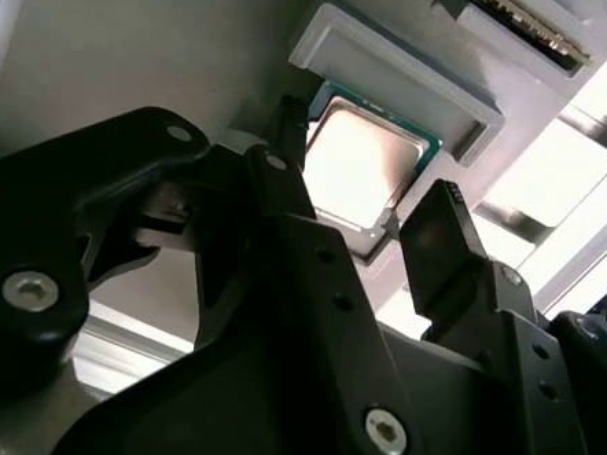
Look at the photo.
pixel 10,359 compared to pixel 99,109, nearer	pixel 10,359
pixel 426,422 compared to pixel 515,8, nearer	pixel 426,422
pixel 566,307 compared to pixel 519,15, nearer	pixel 519,15
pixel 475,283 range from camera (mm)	117
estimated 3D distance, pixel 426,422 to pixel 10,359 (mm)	53
